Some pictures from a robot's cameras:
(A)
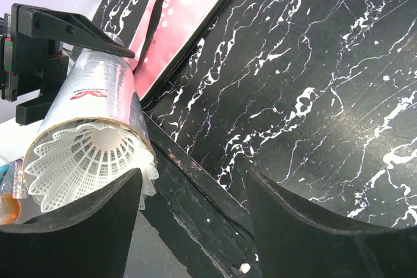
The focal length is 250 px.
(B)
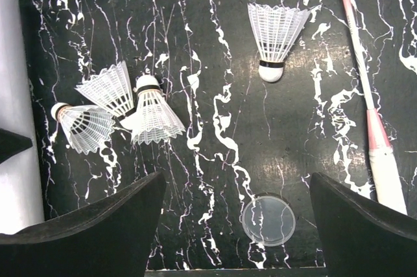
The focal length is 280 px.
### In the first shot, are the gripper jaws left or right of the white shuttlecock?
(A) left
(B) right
(B)

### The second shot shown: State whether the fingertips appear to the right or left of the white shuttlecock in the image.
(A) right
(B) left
(B)

